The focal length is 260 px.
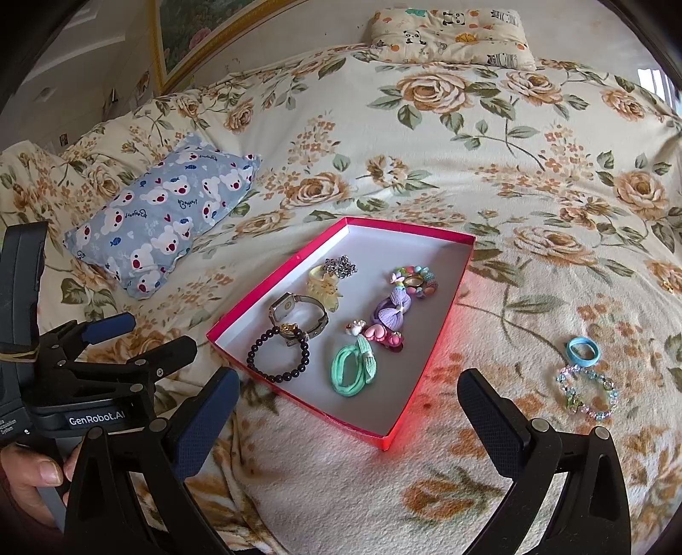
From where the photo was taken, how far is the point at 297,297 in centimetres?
29.5

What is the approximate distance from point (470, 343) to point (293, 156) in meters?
0.641

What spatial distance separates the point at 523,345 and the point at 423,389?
0.350ft

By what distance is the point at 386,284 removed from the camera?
1.021ft

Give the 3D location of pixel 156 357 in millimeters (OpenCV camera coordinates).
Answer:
(-108, 37, 118)

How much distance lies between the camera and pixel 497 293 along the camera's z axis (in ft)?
0.877

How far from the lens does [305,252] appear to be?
36.0 cm

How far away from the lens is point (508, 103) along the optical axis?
1.298 ft

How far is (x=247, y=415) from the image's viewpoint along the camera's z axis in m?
0.213

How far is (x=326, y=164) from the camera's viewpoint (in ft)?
1.982

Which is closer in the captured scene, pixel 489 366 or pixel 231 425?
pixel 489 366

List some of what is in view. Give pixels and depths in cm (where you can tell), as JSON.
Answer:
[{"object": "watch", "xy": [299, 314], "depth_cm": 29.6}, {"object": "dark bracelet", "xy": [277, 357]}, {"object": "blanket", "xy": [426, 478], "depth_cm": 13.2}, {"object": "green hair tie", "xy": [352, 372]}, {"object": "red box", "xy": [443, 316]}]

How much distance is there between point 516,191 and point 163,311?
74.5cm

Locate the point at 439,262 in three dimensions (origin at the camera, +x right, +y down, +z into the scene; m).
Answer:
(0.121, -0.038, 0.324)

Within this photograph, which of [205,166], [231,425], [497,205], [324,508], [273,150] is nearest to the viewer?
[324,508]

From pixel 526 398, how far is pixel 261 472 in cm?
21.5

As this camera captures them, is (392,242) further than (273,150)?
No

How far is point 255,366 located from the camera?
242 mm
